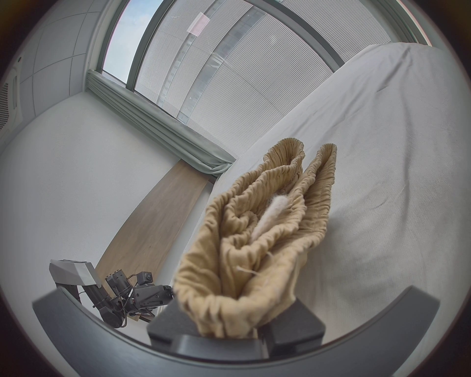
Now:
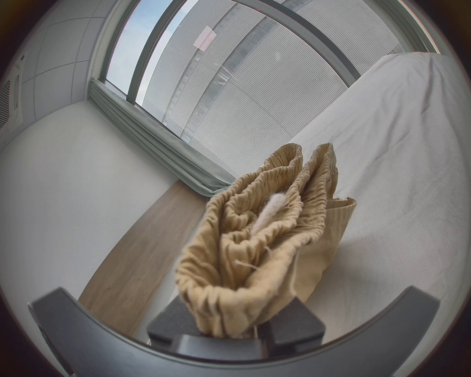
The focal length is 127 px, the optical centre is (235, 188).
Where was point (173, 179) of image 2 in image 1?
[176, 159]
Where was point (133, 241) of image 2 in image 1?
[144, 214]
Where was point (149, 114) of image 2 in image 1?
[148, 99]
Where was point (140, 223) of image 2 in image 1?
[149, 198]
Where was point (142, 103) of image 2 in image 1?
[139, 89]
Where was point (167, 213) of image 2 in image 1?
[172, 189]
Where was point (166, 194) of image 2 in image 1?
[171, 172]
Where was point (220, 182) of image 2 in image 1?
[219, 160]
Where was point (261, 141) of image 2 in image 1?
[254, 121]
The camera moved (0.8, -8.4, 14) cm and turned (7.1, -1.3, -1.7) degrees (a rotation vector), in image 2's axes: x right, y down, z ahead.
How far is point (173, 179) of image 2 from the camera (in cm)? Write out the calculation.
Same point in image 1: (176, 159)
Lens distortion: small
Corrected for the turn = (176, 159) rotated by (-7.1, 1.3, 1.7) degrees = (181, 174)
Disparity in x = 181 - 173 = 8 px, too small to triangulate
Depth by eye ~ 122.2 cm
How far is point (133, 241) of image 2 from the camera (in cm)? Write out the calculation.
Same point in image 1: (144, 214)
Lens distortion: too large to triangulate
Depth by eye ~ 68.7 cm
